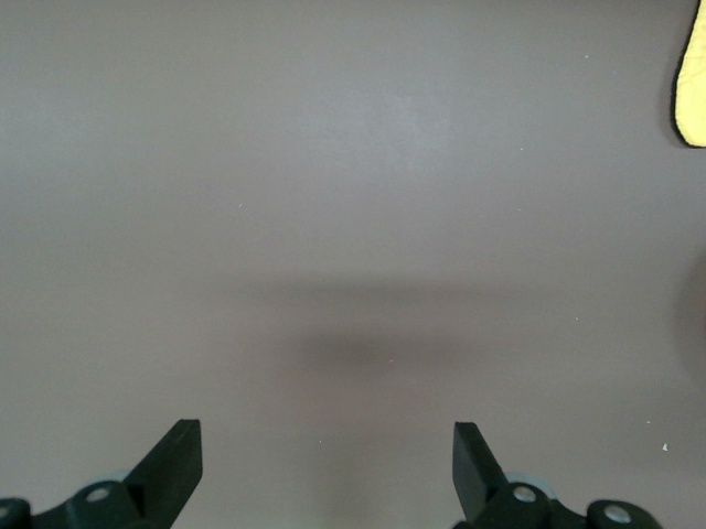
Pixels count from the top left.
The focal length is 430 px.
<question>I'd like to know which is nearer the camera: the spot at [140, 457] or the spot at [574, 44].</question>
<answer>spot at [574, 44]</answer>
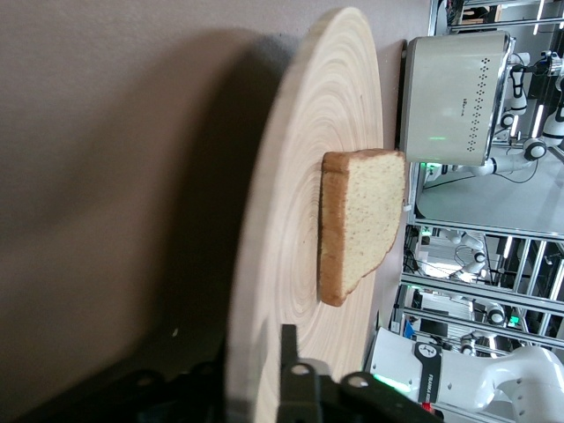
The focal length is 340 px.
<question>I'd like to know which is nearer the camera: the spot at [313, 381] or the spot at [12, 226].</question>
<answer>spot at [12, 226]</answer>
